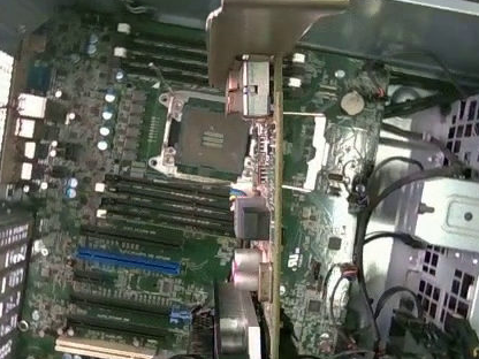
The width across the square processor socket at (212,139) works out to 6 cm.
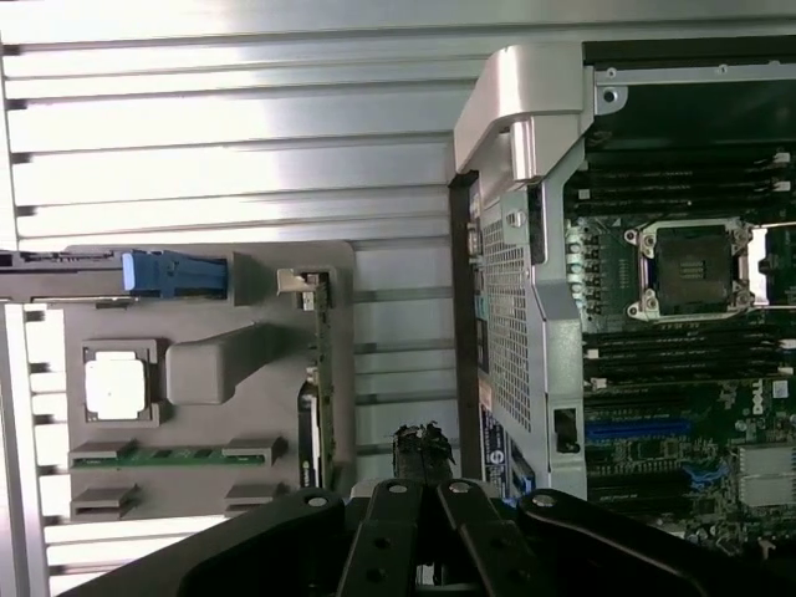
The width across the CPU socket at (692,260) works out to 8 cm.
